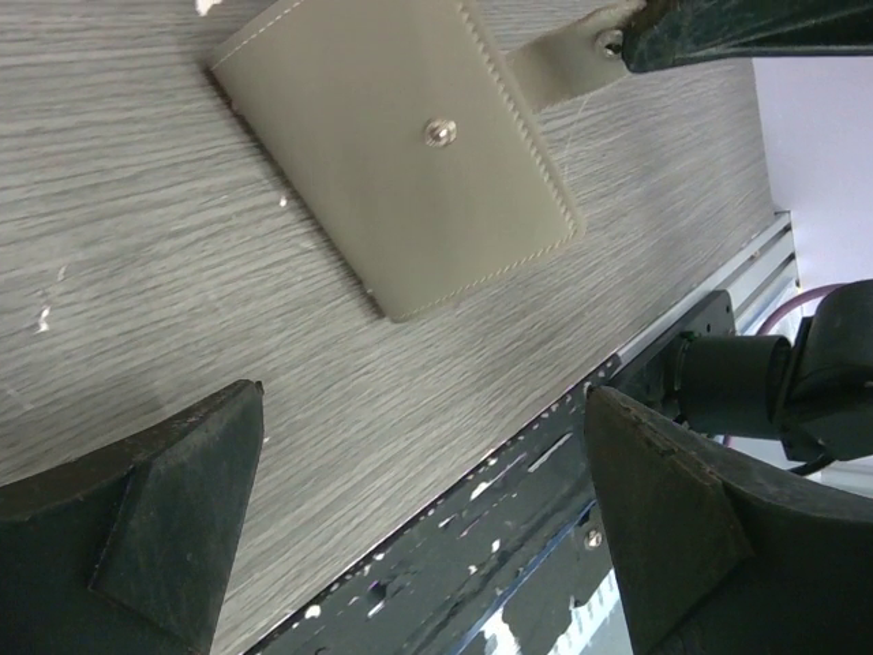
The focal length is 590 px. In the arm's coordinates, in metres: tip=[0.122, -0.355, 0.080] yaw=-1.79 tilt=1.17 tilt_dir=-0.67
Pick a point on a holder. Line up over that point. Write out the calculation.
Holder: pixel (400, 152)
Spot straight below the gripper: (286, 400)
Gap right in the picture ≈ 0.012 m
Gap up in the picture ≈ 0.075 m
Picture right, in the arm's axes = (cos(yaw), sin(yaw)) = (cos(-1.79), sin(-1.79)) = (-0.217, -0.976)
Picture up, in the arm's axes = (-sin(yaw), cos(yaw)) = (0.976, -0.217)
Move = gap right · picture right + gap up · picture up = 0.012 · (-0.217, -0.976) + 0.075 · (0.976, -0.217) = (0.071, -0.028) m
Target = tip + move = (0.122, -0.355) + (0.071, -0.028) = (0.193, -0.383) m
Distance to move = √(0.071² + (-0.028)²) = 0.076 m
Lined up before moving (within 0.02 m)? 0.076 ≥ 0.02, so no
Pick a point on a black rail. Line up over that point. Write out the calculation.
Black rail: pixel (565, 506)
Spot straight below the gripper: (286, 400)
Gap right in the picture ≈ 0.162 m
Gap up in the picture ≈ -0.055 m
Picture right, in the arm's axes = (cos(yaw), sin(yaw)) = (cos(-1.79), sin(-1.79)) = (-0.217, -0.976)
Picture up, in the arm's axes = (-sin(yaw), cos(yaw)) = (0.976, -0.217)
Move = gap right · picture right + gap up · picture up = 0.162 · (-0.217, -0.976) + (-0.055) · (0.976, -0.217) = (-0.089, -0.146) m
Target = tip + move = (0.122, -0.355) + (-0.089, -0.146) = (0.033, -0.501) m
Distance to move = √((-0.089)² + (-0.146)²) = 0.171 m
Lined up before moving (within 0.02 m)? 0.171 ≥ 0.02, so no
